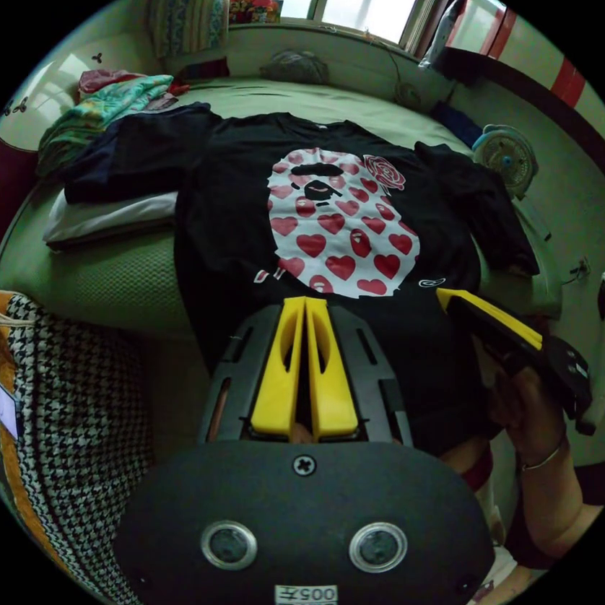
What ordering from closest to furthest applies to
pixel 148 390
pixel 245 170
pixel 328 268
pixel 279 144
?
pixel 328 268, pixel 245 170, pixel 279 144, pixel 148 390

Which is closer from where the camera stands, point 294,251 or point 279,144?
point 294,251

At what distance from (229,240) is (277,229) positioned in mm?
65

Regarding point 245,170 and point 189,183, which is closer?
point 189,183

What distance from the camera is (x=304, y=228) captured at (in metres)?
0.271

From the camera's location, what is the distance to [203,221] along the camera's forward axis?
245mm

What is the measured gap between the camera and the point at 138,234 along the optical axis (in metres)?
0.228

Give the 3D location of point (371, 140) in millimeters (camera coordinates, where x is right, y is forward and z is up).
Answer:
(181, 428, 439)

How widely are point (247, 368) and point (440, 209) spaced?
44.5cm

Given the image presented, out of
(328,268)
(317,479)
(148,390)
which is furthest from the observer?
(148,390)

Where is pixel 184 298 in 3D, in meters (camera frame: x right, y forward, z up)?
(-0.149, 0.232, 0.006)

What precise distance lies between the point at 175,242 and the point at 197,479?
0.265 m

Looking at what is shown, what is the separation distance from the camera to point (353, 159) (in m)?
0.342

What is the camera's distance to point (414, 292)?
0.248 m

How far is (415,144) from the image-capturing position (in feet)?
1.298

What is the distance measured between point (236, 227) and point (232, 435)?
25.6cm

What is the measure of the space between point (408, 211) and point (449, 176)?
191 mm

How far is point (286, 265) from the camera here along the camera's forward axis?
0.817ft

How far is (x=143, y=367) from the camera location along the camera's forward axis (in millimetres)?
518

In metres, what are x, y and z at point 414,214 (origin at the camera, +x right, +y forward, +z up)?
(0.200, 0.313, 0.161)

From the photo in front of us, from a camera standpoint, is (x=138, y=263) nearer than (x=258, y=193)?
Yes

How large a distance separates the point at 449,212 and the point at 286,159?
339 mm

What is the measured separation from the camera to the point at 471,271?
289 millimetres
